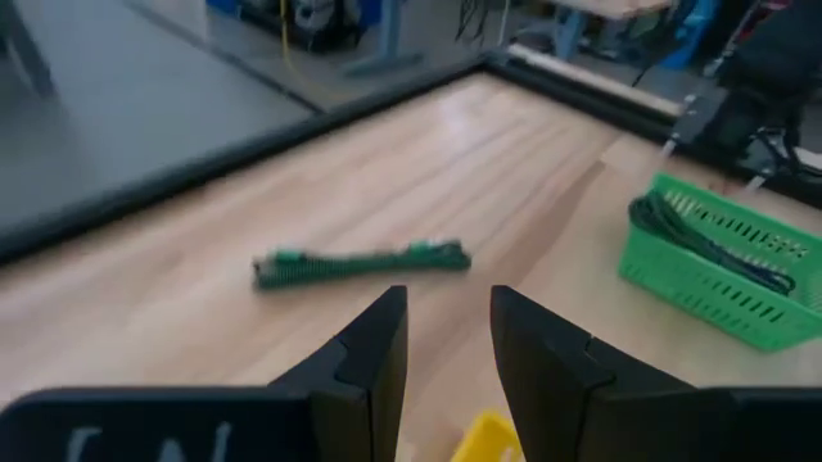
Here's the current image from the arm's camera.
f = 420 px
State the lateral offset of the yellow basket at <489, 431> with respect to the gripper tips.
Right 26 mm.
State the lateral offset of the green basket at <772, 320> with respect to the gripper tips.
Right 252 mm.
What up/down adjustment of the end effector, in its own frame, centers it on the yellow basket at <489, 431>?
Down 100 mm.
how far do the fingers have to go forward to get to the yellow basket at <489, 431>
57 mm.
How far forward of the tool tip is the green basket at <772, 320>, along the tool axis?
167 mm.
